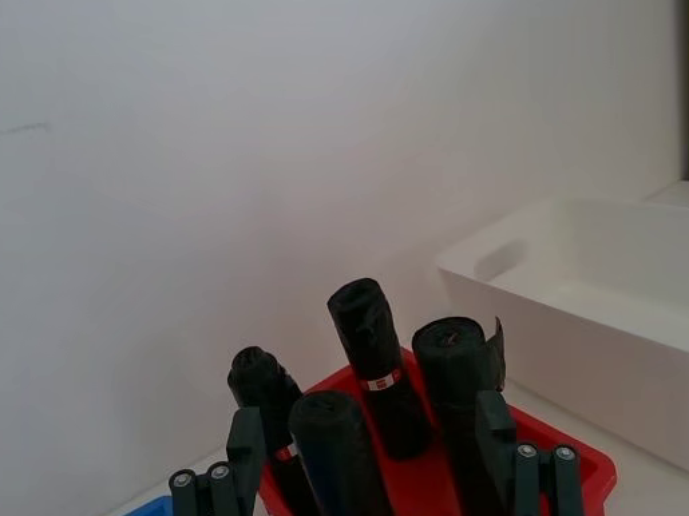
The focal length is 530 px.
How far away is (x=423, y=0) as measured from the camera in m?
0.558

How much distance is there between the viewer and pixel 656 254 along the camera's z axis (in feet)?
1.694

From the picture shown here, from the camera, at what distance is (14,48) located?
0.399 metres

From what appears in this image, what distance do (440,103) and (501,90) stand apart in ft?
0.304

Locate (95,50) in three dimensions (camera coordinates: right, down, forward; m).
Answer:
(-0.203, -0.170, 0.425)

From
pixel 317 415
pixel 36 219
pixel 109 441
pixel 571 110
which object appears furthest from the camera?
pixel 571 110

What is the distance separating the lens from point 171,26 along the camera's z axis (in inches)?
17.62

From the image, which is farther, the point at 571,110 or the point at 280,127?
the point at 571,110

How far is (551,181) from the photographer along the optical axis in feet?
2.292

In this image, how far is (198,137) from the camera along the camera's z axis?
1.560ft

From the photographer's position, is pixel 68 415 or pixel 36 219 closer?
pixel 36 219

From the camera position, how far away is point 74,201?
1.434 ft

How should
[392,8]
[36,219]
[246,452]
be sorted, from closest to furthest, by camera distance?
[246,452]
[36,219]
[392,8]

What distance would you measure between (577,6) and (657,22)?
169 mm

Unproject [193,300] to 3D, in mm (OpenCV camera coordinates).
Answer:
(-143, 40, 500)

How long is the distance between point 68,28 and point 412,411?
413 millimetres

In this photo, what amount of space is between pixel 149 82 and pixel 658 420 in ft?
1.554

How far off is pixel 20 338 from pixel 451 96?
0.491 meters

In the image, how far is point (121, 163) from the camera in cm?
44.9

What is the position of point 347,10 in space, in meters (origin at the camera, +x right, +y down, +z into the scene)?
(0.003, -0.249, 0.520)

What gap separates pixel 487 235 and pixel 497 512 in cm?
32.4

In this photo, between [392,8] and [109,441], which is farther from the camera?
[392,8]

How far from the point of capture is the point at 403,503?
1.365ft
